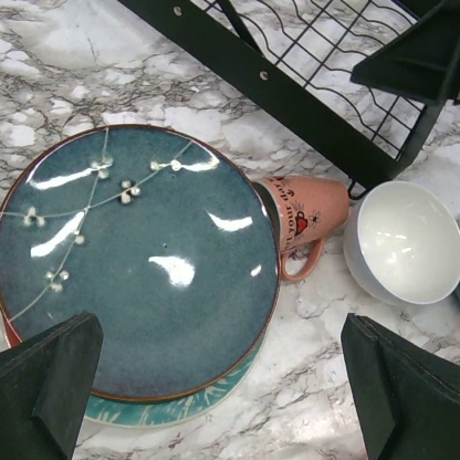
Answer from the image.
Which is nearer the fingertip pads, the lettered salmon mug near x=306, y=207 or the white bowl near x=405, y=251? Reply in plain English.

The lettered salmon mug.

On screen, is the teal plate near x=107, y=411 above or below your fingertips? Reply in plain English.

In the photo, the teal plate near x=107, y=411 is below the fingertips.

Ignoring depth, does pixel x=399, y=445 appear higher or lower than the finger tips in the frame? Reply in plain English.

In the frame, pixel x=399, y=445 appears lower than the finger tips.

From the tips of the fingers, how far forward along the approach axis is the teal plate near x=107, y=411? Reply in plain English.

About 1.7 in.

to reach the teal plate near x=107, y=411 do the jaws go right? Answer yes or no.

no

